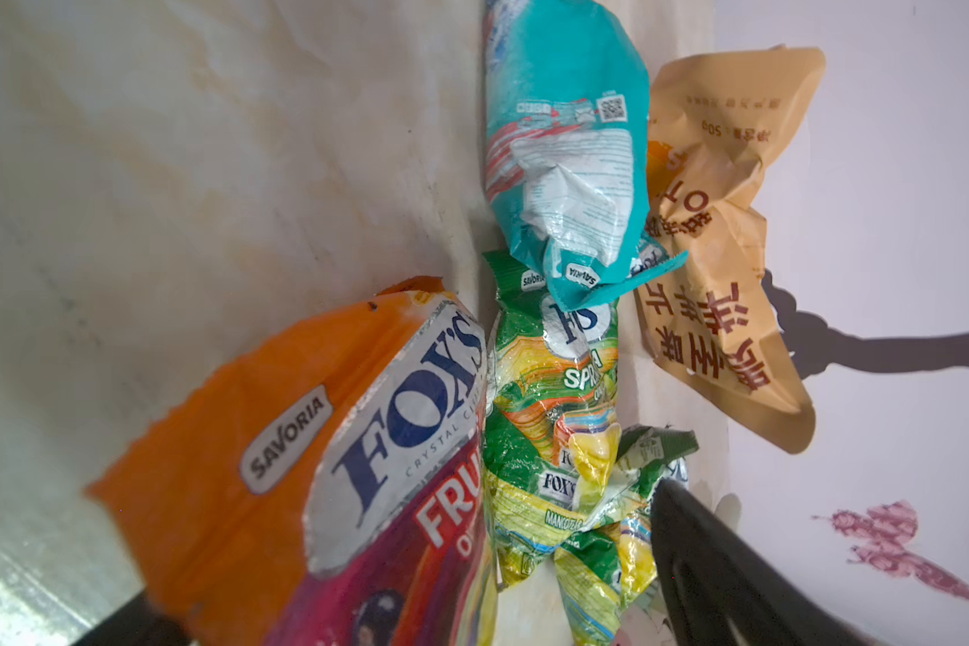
Q: Is the tan packet near x=729, y=102 less than 10 cm from the gripper's fingertips? Yes or no?
A: No.
Q: Is the bag near x=294, y=505 less than 10 cm from the gripper's fingertips? Yes or no?
A: Yes.
Q: Is the teal packet near x=569, y=97 less than 8.8 cm from the gripper's fingertips? Yes or no?
A: No.
